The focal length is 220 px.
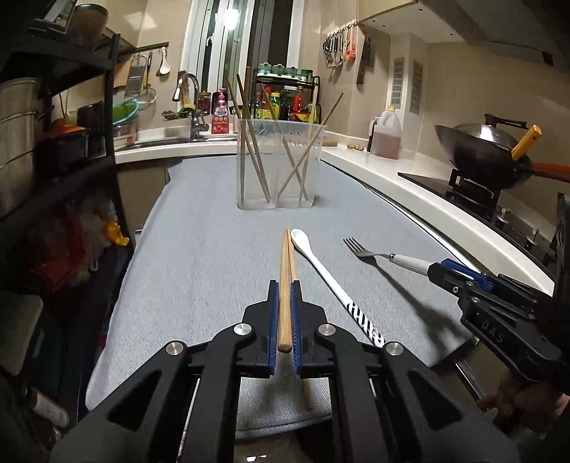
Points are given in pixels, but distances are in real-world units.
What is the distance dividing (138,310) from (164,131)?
130.5 centimetres

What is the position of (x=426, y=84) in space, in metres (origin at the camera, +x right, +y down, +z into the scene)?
(0.726, -0.760, 0.759)

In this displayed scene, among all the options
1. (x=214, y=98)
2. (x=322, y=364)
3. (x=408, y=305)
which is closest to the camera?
(x=322, y=364)

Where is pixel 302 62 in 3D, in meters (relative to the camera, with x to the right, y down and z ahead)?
(0.108, -1.108, 1.120)

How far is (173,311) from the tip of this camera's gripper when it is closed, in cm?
11.6

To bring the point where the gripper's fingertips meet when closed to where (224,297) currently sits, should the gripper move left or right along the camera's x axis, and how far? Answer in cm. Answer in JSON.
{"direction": "left", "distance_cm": 5.8}

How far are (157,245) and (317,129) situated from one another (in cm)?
30.6

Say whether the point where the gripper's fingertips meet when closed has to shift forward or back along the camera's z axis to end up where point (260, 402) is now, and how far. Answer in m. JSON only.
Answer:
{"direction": "back", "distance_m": 0.018}

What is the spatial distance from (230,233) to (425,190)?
0.448 m

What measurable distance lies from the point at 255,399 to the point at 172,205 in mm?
354

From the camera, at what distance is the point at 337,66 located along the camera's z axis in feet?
3.014

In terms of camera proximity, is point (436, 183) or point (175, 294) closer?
point (175, 294)

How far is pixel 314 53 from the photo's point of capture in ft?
3.551

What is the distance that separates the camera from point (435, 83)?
27.94 inches

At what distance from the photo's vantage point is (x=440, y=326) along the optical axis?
172mm

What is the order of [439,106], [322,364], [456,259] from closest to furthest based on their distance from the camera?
[322,364], [456,259], [439,106]

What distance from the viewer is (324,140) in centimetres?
99.5

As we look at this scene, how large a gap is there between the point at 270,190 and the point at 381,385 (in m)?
0.348

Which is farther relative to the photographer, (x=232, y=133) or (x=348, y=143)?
(x=232, y=133)

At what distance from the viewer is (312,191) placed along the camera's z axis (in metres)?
0.404

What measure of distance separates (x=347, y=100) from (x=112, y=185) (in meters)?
1.119

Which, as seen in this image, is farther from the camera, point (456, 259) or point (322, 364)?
point (456, 259)

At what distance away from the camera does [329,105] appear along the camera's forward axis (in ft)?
3.521

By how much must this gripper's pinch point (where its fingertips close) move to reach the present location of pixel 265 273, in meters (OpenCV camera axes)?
(-0.021, 0.010, 0.104)

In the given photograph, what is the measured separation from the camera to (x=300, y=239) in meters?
0.282

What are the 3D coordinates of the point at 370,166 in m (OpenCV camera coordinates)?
(0.251, -0.194, 0.595)

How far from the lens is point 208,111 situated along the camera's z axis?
1.133 m
